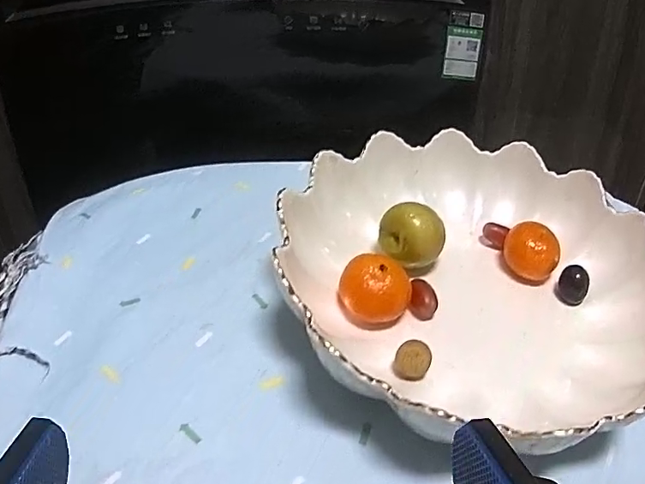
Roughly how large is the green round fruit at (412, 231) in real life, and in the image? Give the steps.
Real size ≈ 4.5 cm
Opposite edges: (412, 202), (412, 268)
Size in pixels = 268 - 202 = 66 px
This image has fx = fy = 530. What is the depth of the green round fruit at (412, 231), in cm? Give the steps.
Distance = focal length × real size / size in pixels = 530 × 4.5 / 66 = 36.1 cm
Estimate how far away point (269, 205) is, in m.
0.448
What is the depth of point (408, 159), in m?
0.405
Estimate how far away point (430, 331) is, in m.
0.328
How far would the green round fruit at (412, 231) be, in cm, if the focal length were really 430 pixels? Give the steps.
Distance = focal length × real size / size in pixels = 430 × 4.5 / 66 = 29.3 cm
